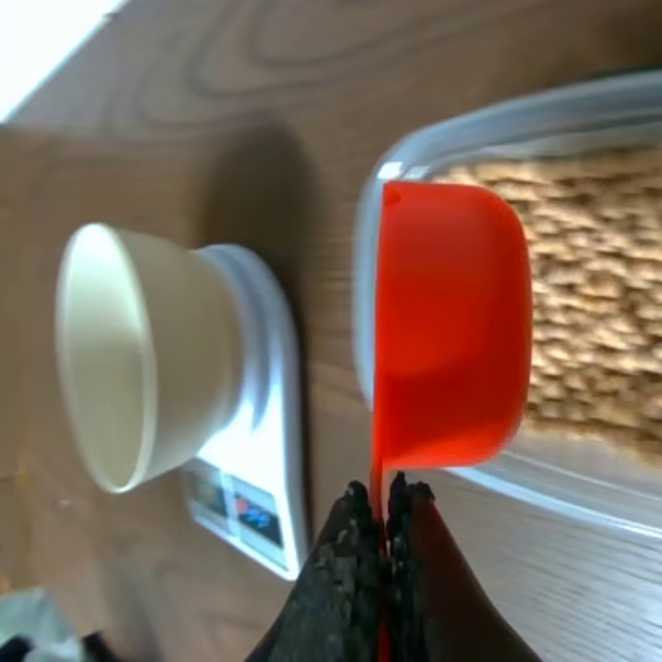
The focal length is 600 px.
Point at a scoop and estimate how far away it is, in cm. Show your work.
Position in the image: (455, 269)
Opposite edges: (449, 466), (457, 187)
Size in pixels = √((457 - 449)² + (466 - 187)²) = 279 px
True size ≈ 5.0 cm
Depth = focal length × true size / size in pixels = 600 × 5.0 / 279 = 10.8 cm
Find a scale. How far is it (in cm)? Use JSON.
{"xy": [243, 475], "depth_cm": 40.9}
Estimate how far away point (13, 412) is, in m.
1.031
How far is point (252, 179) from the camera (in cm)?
41.0
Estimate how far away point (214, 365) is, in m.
0.345
